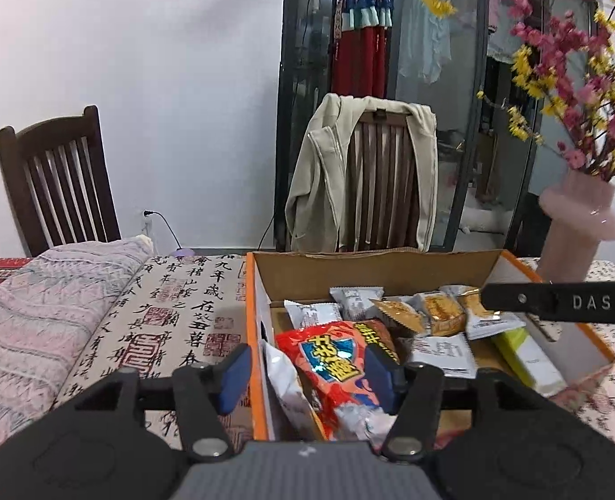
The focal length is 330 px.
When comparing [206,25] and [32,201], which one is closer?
[32,201]

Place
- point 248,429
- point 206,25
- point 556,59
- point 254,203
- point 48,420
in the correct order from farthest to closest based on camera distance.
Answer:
1. point 254,203
2. point 206,25
3. point 556,59
4. point 248,429
5. point 48,420

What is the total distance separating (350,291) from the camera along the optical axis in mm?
359

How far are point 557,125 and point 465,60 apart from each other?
838 millimetres

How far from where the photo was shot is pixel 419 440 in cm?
5.9

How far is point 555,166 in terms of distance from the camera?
190.8 centimetres

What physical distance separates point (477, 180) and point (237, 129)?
116.95 inches

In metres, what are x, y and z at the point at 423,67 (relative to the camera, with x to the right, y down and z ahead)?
(0.797, -1.281, 1.967)

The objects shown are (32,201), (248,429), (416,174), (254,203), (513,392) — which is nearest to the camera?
(513,392)

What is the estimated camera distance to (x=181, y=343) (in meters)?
0.303

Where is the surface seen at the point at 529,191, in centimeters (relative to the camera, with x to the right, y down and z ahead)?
(158.3, -44.2, 197.9)

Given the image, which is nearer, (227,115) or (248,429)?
(248,429)

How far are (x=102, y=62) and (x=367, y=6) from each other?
3.949ft

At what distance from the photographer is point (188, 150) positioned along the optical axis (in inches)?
59.90

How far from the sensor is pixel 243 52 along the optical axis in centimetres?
140.1

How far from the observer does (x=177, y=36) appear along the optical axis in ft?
4.136

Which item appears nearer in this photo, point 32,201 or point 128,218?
point 32,201

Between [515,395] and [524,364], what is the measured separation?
25.6cm

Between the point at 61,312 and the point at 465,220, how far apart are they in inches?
110.81

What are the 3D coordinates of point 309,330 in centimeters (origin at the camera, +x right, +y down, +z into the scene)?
(0.2, 7.1, 29.0)

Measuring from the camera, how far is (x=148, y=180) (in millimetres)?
1524

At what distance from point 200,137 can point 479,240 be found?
7.067 feet

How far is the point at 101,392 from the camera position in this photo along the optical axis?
7.5cm
